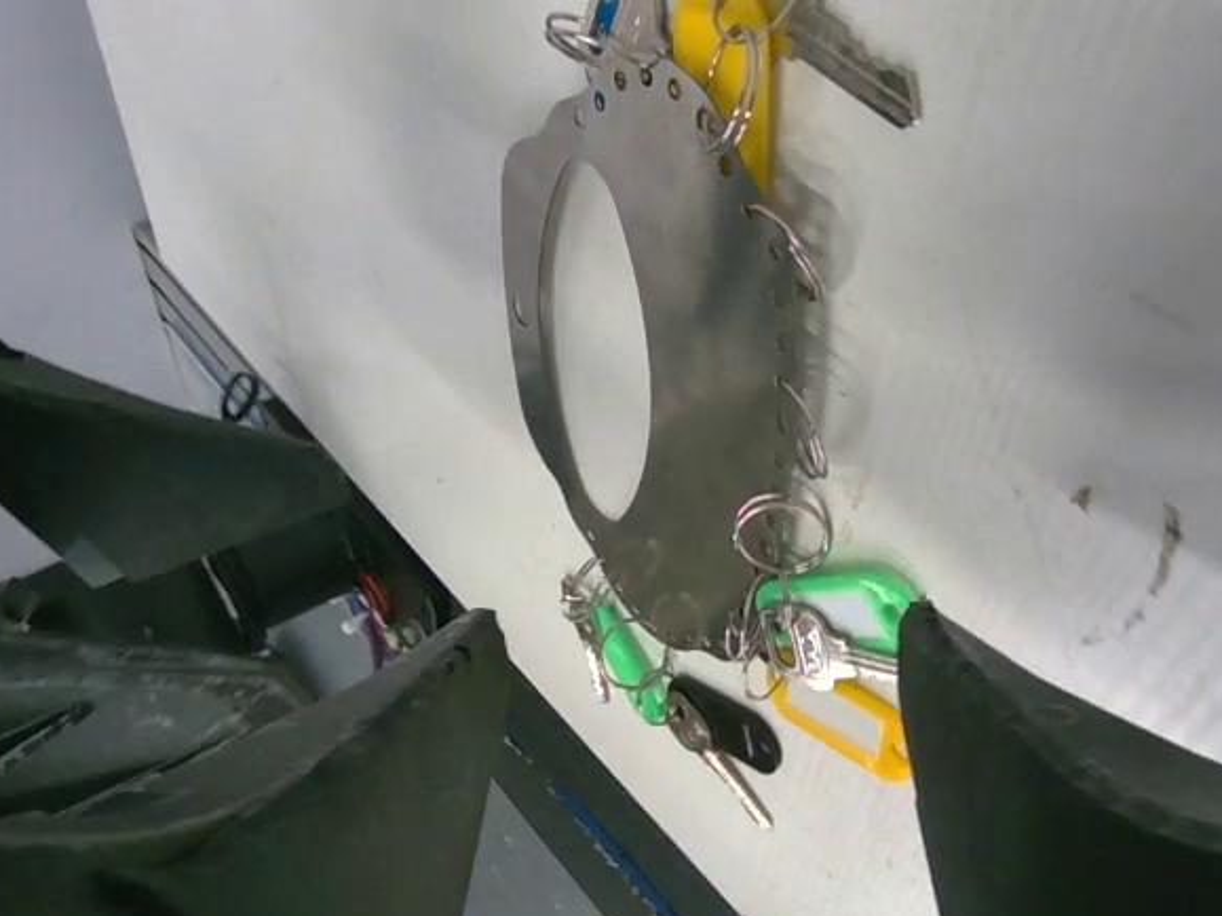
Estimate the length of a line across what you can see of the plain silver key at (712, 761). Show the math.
Real span ≈ 4.8 cm
Edge pixels: (669, 696), (751, 818)
Span in the image = √((751 - 669)² + (818 - 696)²) = 147 px
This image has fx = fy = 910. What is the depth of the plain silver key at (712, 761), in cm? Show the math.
Distance = focal length × real span / span in the image = 910 × 4.8 / 147 = 29.7 cm
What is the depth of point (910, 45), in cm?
15.2
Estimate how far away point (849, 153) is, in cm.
17.0
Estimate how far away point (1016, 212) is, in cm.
15.0
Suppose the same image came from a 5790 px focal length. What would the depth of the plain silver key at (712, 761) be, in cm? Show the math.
Distance = focal length × real span / span in the image = 5790 × 4.8 / 147 = 189.1 cm
